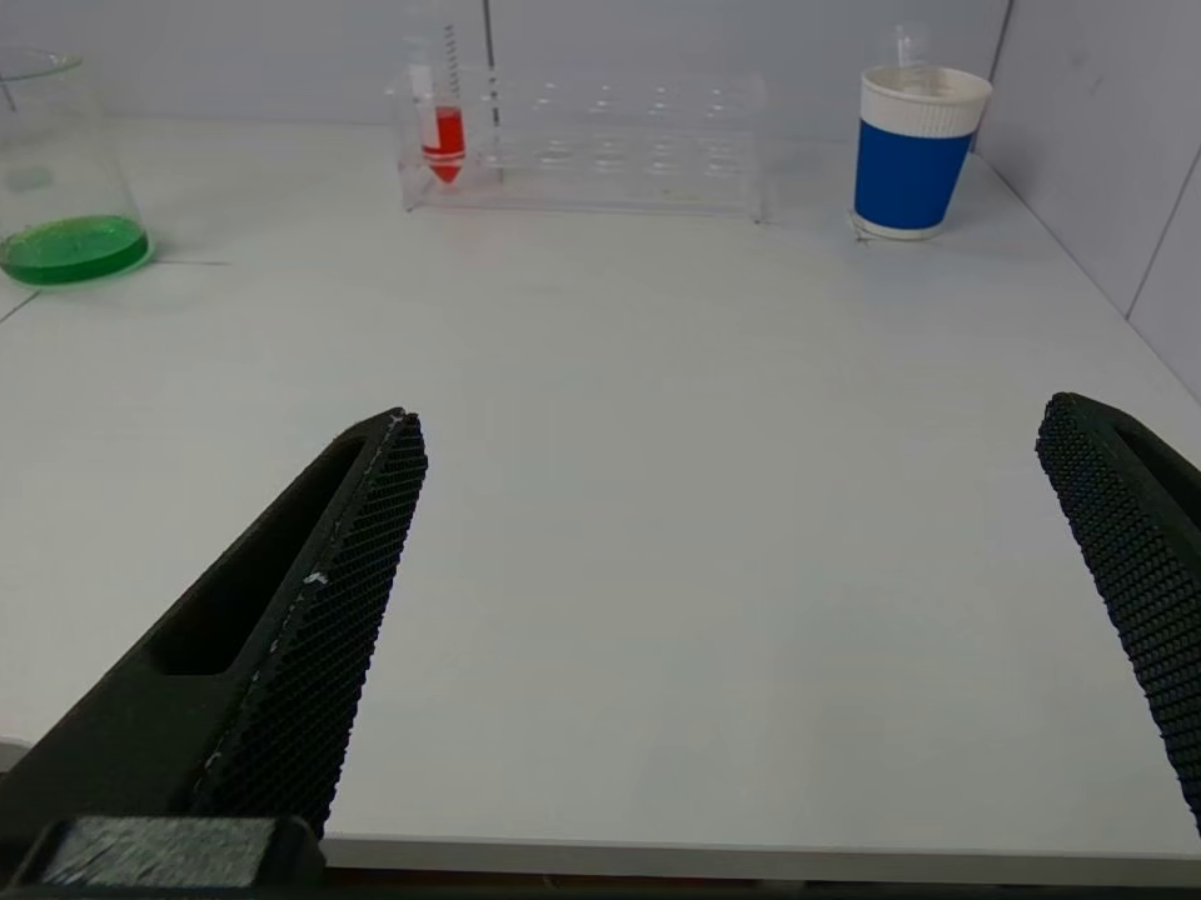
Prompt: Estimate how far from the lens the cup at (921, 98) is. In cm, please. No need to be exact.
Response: Close to 46 cm.

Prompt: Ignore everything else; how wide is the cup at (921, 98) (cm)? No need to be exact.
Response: It measures about 6 cm.

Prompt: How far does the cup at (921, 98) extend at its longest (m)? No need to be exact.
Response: Somewhere around 0.11 m.

